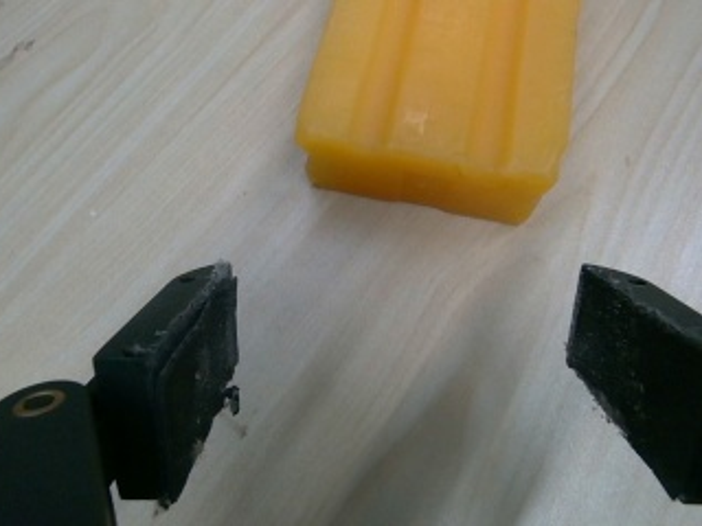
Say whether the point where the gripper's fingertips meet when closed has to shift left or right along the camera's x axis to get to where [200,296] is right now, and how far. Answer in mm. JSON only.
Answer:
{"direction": "left", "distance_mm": 38}

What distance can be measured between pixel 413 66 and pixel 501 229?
0.055 meters

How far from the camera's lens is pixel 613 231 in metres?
0.144

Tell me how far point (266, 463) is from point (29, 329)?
8.2 cm

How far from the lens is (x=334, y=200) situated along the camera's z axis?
152 millimetres

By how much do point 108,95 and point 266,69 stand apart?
0.187 feet

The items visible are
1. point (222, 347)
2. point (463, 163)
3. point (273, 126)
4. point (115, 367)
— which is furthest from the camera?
point (273, 126)

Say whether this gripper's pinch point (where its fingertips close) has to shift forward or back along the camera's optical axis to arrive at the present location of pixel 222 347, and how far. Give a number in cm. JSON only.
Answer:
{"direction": "back", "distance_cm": 2.4}

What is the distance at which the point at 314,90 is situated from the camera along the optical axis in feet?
0.417

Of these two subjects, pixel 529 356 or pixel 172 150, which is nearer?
pixel 529 356

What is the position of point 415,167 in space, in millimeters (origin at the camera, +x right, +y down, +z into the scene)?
(17, -25, 123)

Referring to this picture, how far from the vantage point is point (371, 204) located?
151 mm

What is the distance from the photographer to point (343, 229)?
0.487ft

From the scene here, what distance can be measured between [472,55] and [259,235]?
0.264ft

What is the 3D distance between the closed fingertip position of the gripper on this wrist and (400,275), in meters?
0.030

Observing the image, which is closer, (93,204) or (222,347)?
(222,347)

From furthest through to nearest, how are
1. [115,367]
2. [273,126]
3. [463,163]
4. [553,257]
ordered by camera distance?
[273,126] → [553,257] → [463,163] → [115,367]

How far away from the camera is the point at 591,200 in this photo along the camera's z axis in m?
0.147

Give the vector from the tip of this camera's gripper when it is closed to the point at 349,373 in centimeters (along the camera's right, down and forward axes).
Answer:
(-1.3, 2.4, 2.1)

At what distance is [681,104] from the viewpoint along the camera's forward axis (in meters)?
0.157

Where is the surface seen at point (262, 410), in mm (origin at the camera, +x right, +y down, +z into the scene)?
(-25, 41, 133)

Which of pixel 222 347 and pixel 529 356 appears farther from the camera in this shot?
pixel 529 356

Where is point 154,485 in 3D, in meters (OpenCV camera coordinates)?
(-0.028, 0.032, 0.069)

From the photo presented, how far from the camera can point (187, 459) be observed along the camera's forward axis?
7.4cm

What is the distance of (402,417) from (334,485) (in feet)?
0.082

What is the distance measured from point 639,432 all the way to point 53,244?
0.164 metres

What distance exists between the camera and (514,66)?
0.127 m
